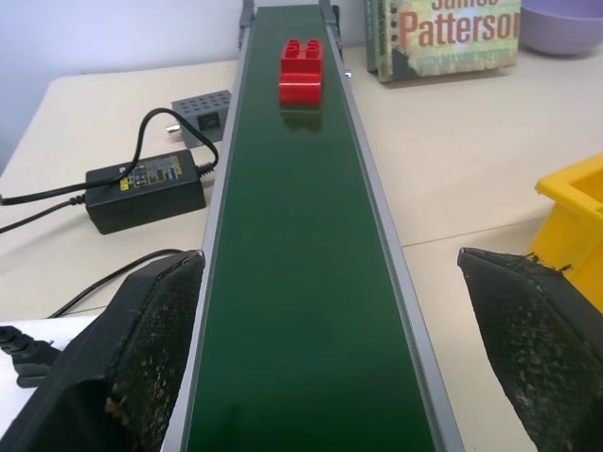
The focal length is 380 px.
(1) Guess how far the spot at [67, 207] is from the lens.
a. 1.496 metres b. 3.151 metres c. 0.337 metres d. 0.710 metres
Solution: c. 0.337 metres
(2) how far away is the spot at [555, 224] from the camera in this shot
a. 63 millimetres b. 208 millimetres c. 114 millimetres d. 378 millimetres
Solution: b. 208 millimetres
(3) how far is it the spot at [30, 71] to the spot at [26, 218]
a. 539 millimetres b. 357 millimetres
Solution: b. 357 millimetres
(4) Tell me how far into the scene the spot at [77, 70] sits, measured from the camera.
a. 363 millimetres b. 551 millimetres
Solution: b. 551 millimetres
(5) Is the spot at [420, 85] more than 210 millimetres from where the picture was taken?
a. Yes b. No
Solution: a. Yes
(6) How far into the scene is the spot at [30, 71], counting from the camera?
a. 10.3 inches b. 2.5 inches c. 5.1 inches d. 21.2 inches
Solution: d. 21.2 inches
